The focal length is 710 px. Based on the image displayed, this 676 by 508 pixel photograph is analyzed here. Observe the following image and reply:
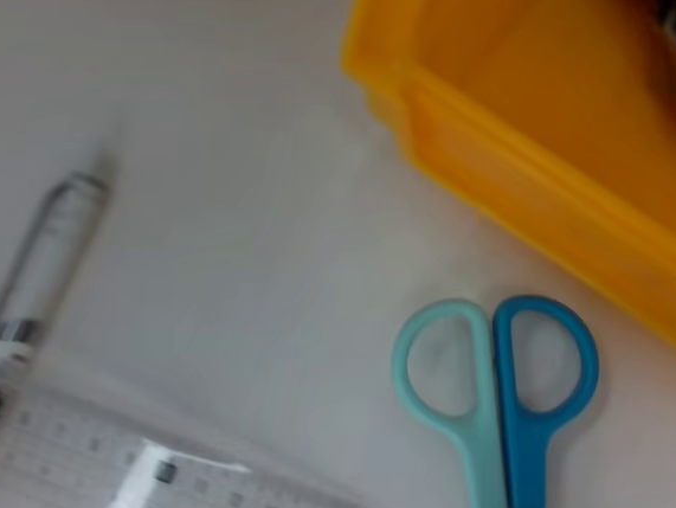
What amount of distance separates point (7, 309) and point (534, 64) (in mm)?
163

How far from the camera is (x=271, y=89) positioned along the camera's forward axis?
21.2 centimetres

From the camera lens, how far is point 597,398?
19.1cm

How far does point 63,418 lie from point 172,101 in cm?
9.6

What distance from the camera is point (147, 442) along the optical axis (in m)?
0.196

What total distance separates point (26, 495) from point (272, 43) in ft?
0.475

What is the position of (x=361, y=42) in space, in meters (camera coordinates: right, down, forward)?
(0.005, -0.042, 0.143)

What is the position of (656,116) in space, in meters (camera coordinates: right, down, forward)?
(0.088, -0.038, 0.200)

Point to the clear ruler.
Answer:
[175,477]

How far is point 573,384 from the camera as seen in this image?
19.3 cm

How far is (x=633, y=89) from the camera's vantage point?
0.202 m

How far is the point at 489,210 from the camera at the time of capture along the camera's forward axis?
16.7cm

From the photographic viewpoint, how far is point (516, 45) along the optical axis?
20.7 centimetres

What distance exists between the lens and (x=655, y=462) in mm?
187
